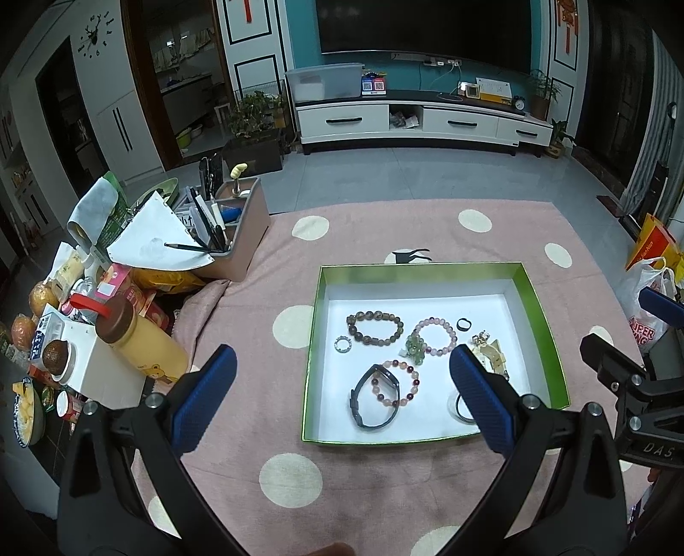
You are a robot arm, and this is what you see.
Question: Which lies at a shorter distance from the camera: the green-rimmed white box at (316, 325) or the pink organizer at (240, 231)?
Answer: The green-rimmed white box.

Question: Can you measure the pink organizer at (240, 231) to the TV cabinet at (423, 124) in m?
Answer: Roughly 1.65 m.

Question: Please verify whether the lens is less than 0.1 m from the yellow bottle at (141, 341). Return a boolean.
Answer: False

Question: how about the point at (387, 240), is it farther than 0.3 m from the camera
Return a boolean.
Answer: True

